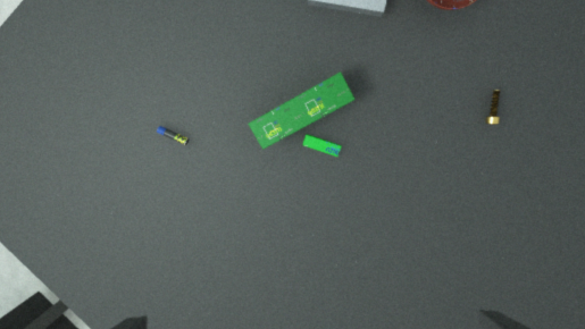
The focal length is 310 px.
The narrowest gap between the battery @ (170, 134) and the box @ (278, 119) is 10.0 cm.
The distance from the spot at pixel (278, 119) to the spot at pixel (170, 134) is 16.5 cm.
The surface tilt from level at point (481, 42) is 0 degrees.
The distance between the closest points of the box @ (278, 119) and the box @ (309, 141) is 1.3 cm.
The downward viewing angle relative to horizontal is 75 degrees.
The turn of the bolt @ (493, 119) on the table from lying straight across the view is 89 degrees.
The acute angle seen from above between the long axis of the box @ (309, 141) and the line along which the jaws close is 17 degrees.
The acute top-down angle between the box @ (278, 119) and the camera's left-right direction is 29 degrees.
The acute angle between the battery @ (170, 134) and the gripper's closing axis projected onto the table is 24 degrees.
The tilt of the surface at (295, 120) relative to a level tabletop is 0 degrees.
